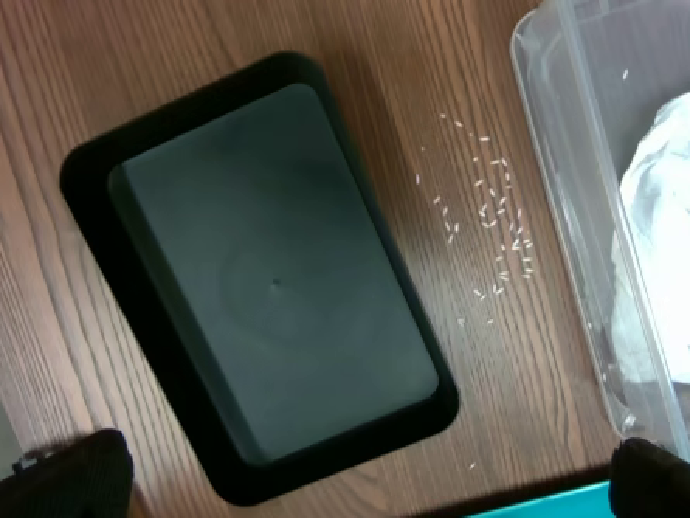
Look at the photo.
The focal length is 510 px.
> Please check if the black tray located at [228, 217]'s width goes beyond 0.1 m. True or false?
true
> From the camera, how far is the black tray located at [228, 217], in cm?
36.6 cm
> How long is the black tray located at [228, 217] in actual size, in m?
0.286 m
